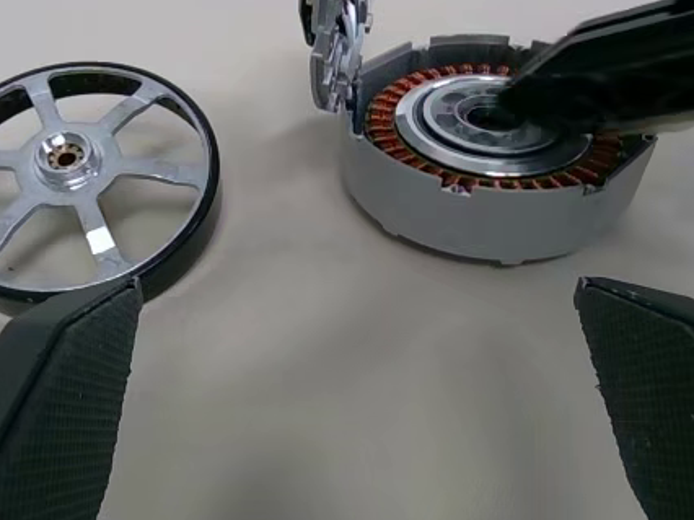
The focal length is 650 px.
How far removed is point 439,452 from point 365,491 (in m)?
0.02

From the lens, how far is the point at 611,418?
0.10m

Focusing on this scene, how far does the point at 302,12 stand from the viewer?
14.9 cm

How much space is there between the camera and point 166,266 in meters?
0.17

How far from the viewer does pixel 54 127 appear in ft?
0.58

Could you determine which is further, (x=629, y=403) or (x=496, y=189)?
(x=496, y=189)

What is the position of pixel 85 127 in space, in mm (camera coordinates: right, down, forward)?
(-76, -38, 180)

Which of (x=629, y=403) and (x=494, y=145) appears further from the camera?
(x=494, y=145)

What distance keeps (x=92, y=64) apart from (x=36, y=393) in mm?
157

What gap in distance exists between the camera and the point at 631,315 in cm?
9.1

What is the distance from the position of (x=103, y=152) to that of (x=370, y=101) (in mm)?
87

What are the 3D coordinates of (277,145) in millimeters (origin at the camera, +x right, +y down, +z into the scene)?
(-24, -40, 222)

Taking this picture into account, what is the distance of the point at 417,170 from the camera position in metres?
0.18

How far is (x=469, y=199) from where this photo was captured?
173 millimetres

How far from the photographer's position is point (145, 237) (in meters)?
0.19

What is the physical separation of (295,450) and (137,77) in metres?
0.12

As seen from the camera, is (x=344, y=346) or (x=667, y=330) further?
(x=344, y=346)

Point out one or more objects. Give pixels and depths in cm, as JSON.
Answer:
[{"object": "spoked rotor", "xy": [70, 180], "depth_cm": 17.1}, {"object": "motor housing", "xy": [494, 171], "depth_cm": 18.2}]
